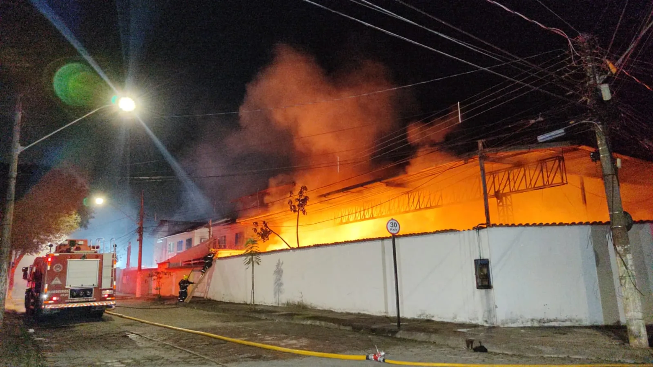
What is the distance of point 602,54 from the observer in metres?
8.35

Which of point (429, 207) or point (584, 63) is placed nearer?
point (584, 63)

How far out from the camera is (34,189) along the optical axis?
60.7ft

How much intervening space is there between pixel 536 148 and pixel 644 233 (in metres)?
4.12

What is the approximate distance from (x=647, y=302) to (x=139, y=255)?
26.9m

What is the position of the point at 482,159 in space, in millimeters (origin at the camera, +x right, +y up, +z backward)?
(4985, 757, -13672)

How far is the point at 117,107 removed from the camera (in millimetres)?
11180

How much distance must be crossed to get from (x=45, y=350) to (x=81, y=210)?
54.8 feet

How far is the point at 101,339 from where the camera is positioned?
32.6 ft

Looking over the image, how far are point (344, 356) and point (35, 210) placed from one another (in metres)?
17.2

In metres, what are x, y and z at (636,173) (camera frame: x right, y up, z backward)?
(12.03, 0.38, -16.61)

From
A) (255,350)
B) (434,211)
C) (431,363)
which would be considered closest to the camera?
(431,363)

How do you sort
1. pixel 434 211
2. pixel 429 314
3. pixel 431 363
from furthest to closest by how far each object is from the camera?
1. pixel 434 211
2. pixel 429 314
3. pixel 431 363

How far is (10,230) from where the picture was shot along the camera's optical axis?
12.9 meters

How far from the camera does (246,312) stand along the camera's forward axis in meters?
15.5

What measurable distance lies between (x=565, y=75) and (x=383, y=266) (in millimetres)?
6743

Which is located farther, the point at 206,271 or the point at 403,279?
the point at 206,271

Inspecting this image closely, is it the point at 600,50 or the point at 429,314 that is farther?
the point at 429,314

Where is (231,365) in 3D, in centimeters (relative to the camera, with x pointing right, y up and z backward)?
(-154, -293, -691)

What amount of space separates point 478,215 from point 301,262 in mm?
7420

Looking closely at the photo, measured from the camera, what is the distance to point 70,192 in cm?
1981

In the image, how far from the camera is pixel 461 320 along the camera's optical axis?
10492 millimetres

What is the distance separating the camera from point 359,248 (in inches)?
523
